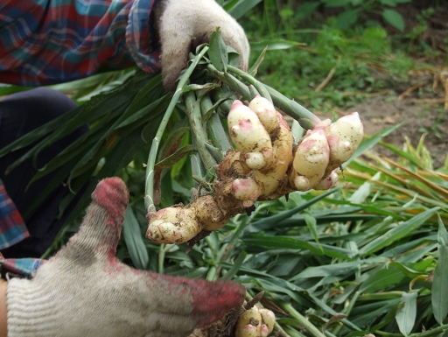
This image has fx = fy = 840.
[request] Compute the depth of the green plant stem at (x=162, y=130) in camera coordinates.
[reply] 82.8cm
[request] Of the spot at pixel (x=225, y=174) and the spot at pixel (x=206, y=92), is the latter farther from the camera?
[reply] yep
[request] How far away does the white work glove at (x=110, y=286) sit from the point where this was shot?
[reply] 72.5cm
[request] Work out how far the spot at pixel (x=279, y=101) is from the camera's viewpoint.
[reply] 78.7cm
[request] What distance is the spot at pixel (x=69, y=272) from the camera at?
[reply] 73.3cm
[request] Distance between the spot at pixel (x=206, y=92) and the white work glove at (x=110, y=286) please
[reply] 25.4cm
